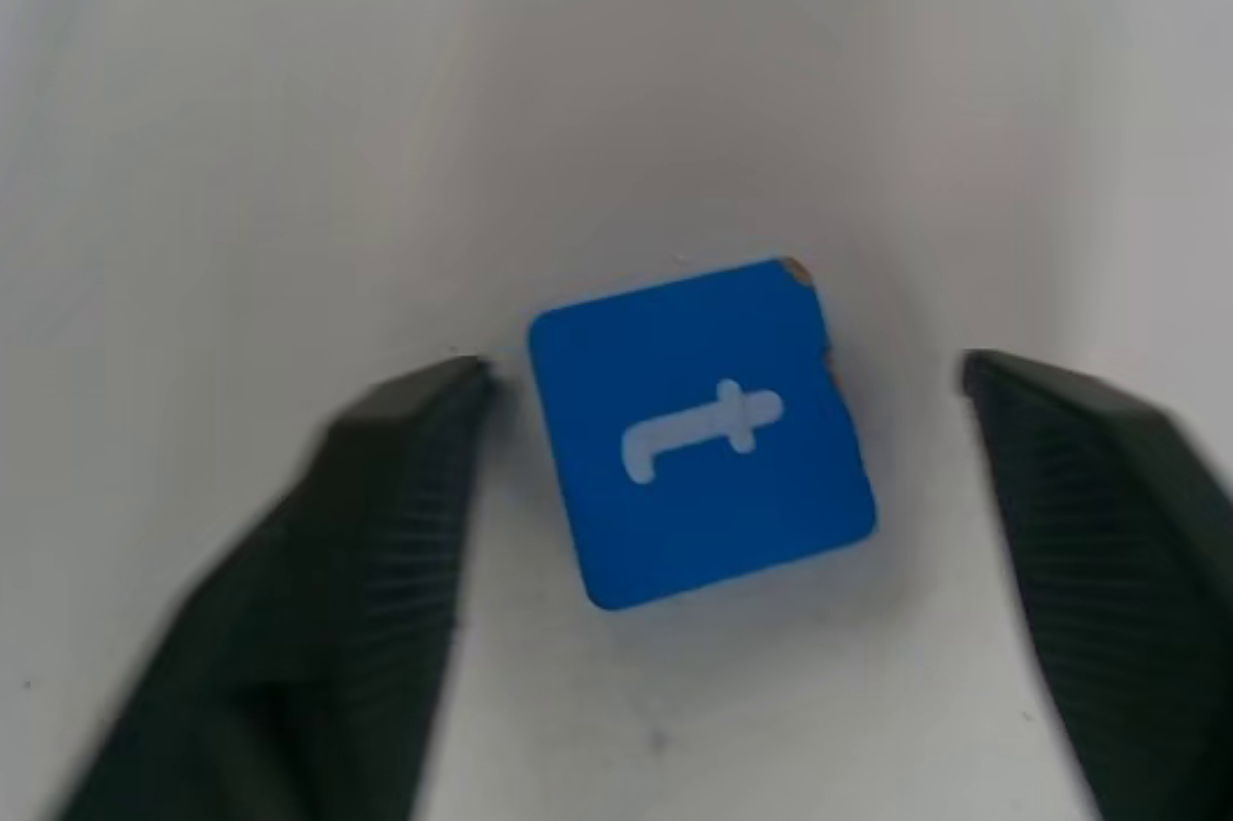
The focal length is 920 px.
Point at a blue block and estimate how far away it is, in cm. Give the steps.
Location: (703, 436)
Edges: (665, 285), (737, 576)
Span in the image = √((737 − 665)² + (576 − 285)²) = 300 px
True span ≈ 3.1 cm
Depth = focal length × true span ÷ span in the image = 920 × 3.1 ÷ 300 = 9.5 cm
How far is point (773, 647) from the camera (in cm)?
10.1
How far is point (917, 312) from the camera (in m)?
0.113
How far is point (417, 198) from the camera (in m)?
0.109
